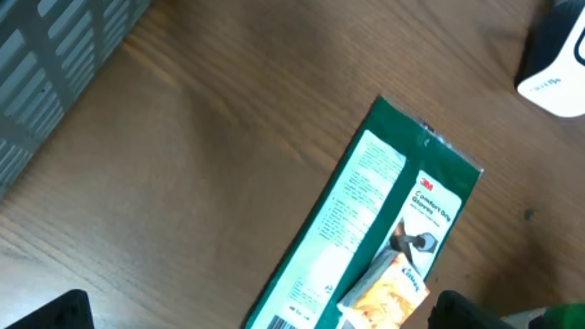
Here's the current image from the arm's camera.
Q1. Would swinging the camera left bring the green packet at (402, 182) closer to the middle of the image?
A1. no

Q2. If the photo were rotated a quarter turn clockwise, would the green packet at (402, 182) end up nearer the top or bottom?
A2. bottom

